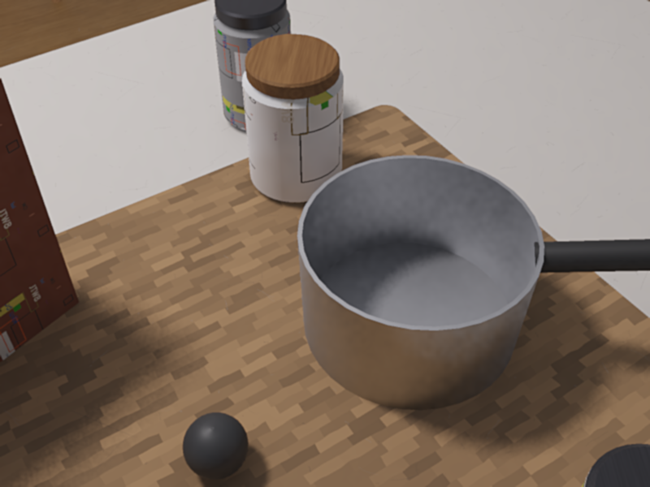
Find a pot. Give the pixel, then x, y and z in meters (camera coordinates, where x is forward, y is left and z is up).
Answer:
(427,274), at (0.642, -0.084, -0.026)

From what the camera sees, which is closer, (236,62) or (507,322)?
(507,322)

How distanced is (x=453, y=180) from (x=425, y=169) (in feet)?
0.078

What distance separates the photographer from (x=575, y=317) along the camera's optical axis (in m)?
0.616

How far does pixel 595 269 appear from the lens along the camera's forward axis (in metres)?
0.532

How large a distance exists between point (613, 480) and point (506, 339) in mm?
145

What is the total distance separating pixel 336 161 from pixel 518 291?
0.661 ft

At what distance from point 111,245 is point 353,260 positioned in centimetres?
20.7

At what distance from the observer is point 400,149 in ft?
2.494

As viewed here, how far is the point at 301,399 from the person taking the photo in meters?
0.563

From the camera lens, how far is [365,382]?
54.8cm

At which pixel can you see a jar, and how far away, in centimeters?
(293, 115), 63.1 centimeters

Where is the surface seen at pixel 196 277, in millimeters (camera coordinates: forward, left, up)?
(644, 105, -28)

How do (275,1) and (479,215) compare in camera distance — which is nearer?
(479,215)

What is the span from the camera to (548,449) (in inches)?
21.11

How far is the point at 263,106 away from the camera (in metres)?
0.633

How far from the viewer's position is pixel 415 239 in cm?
66.3

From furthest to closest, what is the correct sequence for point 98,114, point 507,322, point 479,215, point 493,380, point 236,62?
point 98,114
point 236,62
point 479,215
point 493,380
point 507,322

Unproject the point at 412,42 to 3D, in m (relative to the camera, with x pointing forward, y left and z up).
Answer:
(0.895, -0.099, 0.229)
